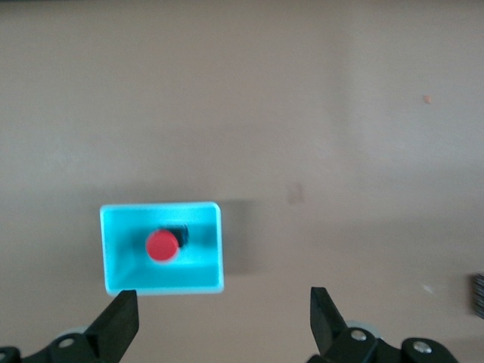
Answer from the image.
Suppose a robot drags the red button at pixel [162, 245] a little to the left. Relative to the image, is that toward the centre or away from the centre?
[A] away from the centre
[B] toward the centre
[A]
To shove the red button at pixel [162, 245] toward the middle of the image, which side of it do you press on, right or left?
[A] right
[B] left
[B]
